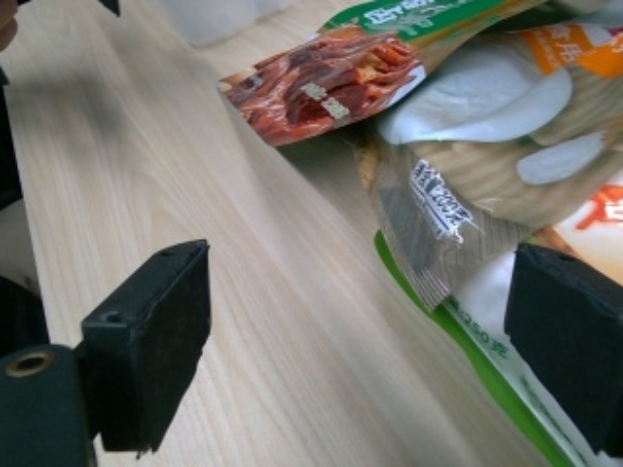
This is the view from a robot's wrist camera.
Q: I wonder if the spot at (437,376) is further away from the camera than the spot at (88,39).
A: no
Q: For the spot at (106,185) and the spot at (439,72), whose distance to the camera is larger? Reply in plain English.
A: Measured from the camera, the farther of the spot at (106,185) and the spot at (439,72) is the spot at (106,185).
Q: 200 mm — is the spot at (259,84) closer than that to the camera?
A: no
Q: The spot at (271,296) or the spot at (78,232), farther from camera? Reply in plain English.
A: For the spot at (271,296) versus the spot at (78,232), the deeper object is the spot at (78,232).
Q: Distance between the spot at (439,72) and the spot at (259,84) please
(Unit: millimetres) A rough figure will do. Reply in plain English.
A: The 3D distance between the spot at (439,72) and the spot at (259,84) comes to 120 mm.
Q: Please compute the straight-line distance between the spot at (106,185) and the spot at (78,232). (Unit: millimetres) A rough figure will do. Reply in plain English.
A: The 3D distance between the spot at (106,185) and the spot at (78,232) comes to 36 mm.
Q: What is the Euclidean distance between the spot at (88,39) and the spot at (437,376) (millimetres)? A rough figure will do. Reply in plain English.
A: distance from the spot at (88,39) to the spot at (437,376) is roughly 426 mm
